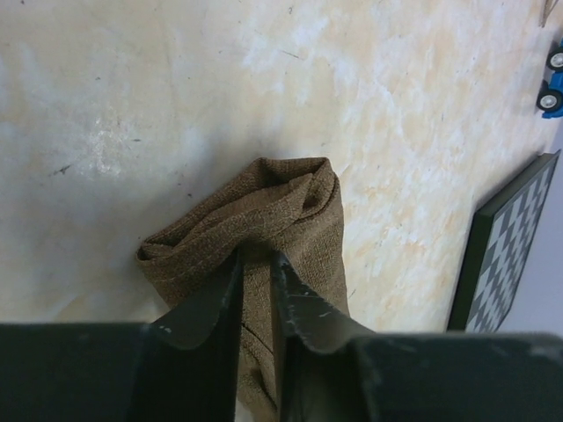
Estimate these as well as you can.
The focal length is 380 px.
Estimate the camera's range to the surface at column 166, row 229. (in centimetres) 13.0 centimetres
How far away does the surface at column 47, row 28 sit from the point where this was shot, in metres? 0.088 metres
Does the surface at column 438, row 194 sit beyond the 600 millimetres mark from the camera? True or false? false
